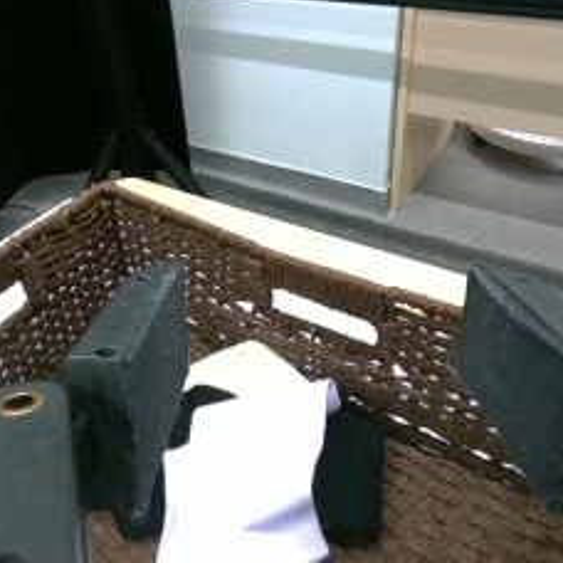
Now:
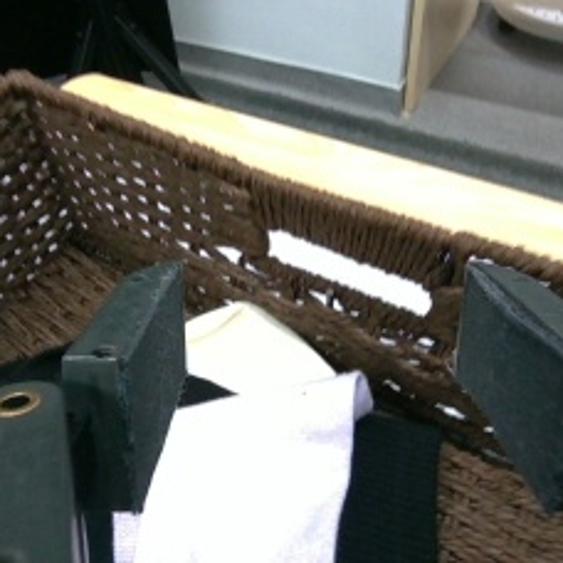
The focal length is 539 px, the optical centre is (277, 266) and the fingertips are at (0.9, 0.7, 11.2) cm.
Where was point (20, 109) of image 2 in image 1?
[105, 206]
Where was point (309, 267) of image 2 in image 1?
[299, 315]
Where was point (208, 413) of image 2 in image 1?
[216, 412]
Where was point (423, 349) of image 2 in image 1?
[374, 368]
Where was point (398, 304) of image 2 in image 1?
[357, 337]
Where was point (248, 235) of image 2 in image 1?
[259, 292]
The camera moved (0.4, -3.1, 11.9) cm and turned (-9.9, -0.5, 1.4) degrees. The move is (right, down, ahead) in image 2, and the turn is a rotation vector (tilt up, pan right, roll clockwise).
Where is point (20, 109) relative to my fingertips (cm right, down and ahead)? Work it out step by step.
In image 1: (105, 206)
Lens distortion: small
Without the rotation = (105, 206) rotated by (9.9, 0.5, -1.4) degrees = (102, 114)
Parallax in x = 102 - 20 = 82 px
Pixels from centre = 102 - 277 = -175 px
Depth = (focal length * move right - pixels from centre * move ahead) / parallax = (539 * 0.4 - (-175) * 11.9) / 82 = (215.6 - (-2082.5)) / 82 = 2298.1 / 82 = 28.0 cm
Right of the camera: about -13.5 cm
Down from the camera: about -8.2 cm
From the fingertips = (right, down, depth) - fingertips = (-13.5, -8.2, 28.0) - (0.9, 0.7, 11.2) = (-14.4, -8.9, 16.8) cm
Between the fingers? no
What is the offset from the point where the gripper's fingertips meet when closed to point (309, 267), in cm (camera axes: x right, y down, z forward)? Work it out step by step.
In image 1: (299, 315)
Lens distortion: small
Without the rotation = (299, 315) rotated by (9.9, 0.5, -1.4) degrees = (304, 221)
Parallax in y = 221 - 267 = -46 px
Pixels from centre = 221 - 266 = -45 px
Depth = (focal length * move down - pixels from centre * move ahead) / parallax = (539 * (-3.1) - (-45) * 11.9) / (-46) = (-1670.9 - (-535.5)) / (-46) = -1135.4 / (-46) = 24.7 cm
Right of the camera = (x - centre x) * depth / focal length = (309 - 277) * 24.7 / 539 = 1.5 cm
Down from the camera = (y - centre y) * depth / focal length = (267 - 266) * 24.7 / 539 = 0.0 cm
From the fingertips = (right, down, depth) - fingertips = (1.5, 0.0, 24.7) - (0.9, 0.7, 11.2) = (0.6, -0.7, 13.5) cm
Between the fingers? no
